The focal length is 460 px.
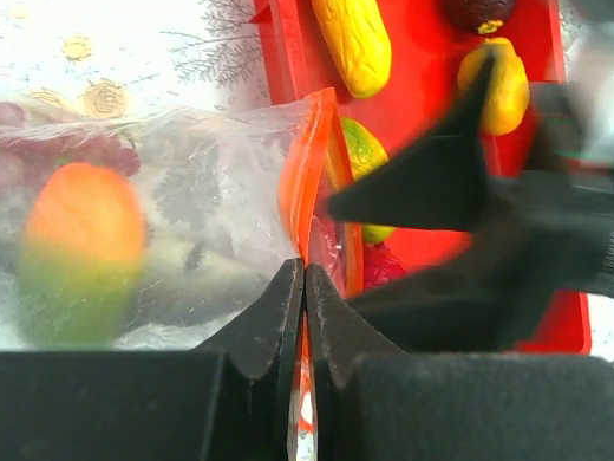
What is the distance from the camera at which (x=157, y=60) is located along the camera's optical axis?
332 mm

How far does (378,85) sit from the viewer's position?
1.237 feet

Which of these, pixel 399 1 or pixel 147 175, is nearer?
pixel 147 175

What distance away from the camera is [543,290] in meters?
0.132

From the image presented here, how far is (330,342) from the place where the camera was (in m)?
0.083

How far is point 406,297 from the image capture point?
0.160 metres

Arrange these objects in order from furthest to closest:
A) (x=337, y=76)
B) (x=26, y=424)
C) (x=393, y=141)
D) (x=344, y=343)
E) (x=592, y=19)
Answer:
1. (x=393, y=141)
2. (x=337, y=76)
3. (x=592, y=19)
4. (x=344, y=343)
5. (x=26, y=424)

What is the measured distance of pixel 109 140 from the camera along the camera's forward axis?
0.311 metres

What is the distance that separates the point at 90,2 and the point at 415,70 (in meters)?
0.283

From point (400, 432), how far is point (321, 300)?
0.253ft

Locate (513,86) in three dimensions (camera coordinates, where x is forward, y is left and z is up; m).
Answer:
(0.423, -0.192, 0.133)

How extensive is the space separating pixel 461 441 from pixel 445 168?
8.56 inches

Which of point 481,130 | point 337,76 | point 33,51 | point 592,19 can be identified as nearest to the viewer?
point 592,19

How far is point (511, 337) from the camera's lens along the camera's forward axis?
0.148m

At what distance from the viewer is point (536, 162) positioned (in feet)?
0.527

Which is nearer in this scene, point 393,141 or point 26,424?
point 26,424

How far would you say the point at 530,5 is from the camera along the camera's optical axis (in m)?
0.426

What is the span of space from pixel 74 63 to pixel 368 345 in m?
0.310

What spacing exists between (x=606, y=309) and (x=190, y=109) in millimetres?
596

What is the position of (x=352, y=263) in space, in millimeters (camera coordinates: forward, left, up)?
(299, -29, -21)

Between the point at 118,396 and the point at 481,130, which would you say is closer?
the point at 118,396

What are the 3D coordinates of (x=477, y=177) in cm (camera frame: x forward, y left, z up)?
(23.5, -8.7, 2.7)
